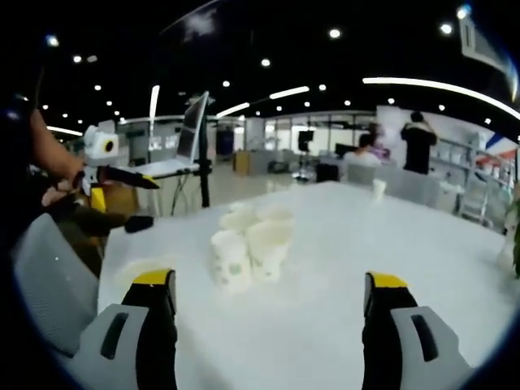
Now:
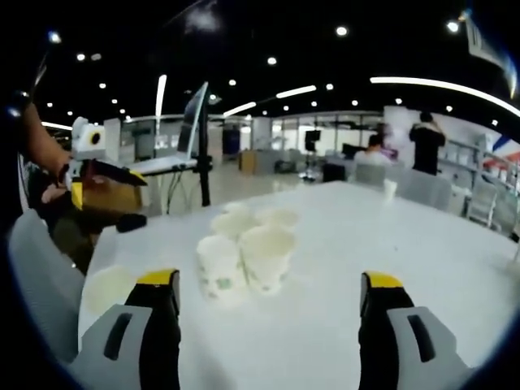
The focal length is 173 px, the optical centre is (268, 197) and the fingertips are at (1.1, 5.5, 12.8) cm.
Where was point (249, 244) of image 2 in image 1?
[254, 237]
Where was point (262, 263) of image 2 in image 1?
[265, 253]
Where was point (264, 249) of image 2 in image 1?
[266, 242]
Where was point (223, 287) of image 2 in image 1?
[234, 272]
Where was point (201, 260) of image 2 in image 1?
[216, 250]
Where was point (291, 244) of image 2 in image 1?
[289, 237]
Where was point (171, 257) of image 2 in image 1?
[182, 252]
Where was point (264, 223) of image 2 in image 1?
[265, 220]
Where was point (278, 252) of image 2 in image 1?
[279, 244]
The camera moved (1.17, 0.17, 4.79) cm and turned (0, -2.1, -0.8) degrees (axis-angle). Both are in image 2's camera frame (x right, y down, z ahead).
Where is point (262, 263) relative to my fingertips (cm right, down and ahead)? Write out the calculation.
Same point in image 1: (265, 253)
Lens distortion: too large to triangulate
Estimated depth ≈ 18.6 cm
Right of the camera ≈ -0.7 cm
Down from the camera ≈ 7.5 cm
Offset = (right, down, depth) - fingertips = (-0.7, 7.5, 18.6) - (1.1, 5.5, 12.8) = (-1.8, 2.0, 5.8) cm
Between the fingers? no
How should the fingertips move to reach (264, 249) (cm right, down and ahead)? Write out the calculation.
Same point in image 1: (266, 242)
Lens distortion: small
With the camera's turn undone = (266, 242) rotated by (0, 2.1, 0.8) degrees = (272, 242)
Parallax in x = 272 - 264 = 8 px, too small to triangulate
Estimated depth ≈ 19.7 cm
Right of the camera ≈ -0.5 cm
Down from the camera ≈ 6.2 cm
Offset = (right, down, depth) - fingertips = (-0.5, 6.2, 19.7) - (1.1, 5.5, 12.8) = (-1.6, 0.7, 6.9) cm
Between the fingers? no
